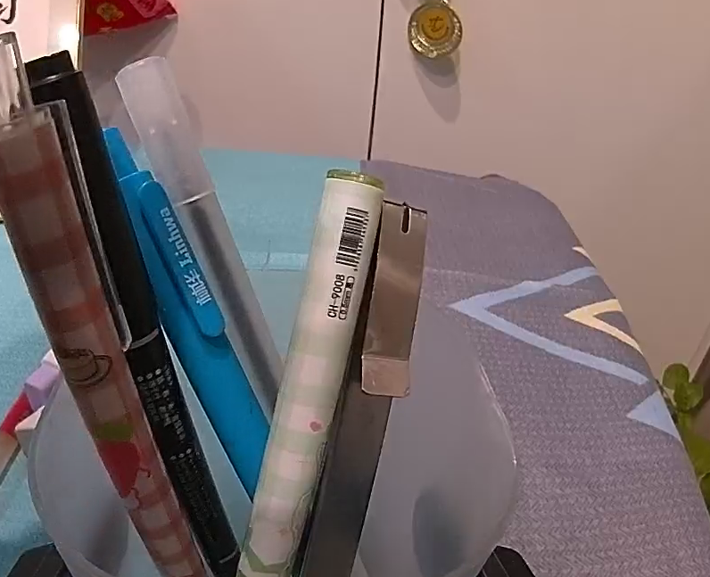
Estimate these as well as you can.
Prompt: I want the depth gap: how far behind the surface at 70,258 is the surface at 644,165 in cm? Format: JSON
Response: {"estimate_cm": 52.6}

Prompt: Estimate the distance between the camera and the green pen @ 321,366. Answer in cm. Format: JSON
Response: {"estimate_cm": 8.7}

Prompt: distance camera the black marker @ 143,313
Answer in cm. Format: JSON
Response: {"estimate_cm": 8.2}

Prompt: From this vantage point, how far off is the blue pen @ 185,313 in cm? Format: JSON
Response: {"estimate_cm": 9.3}

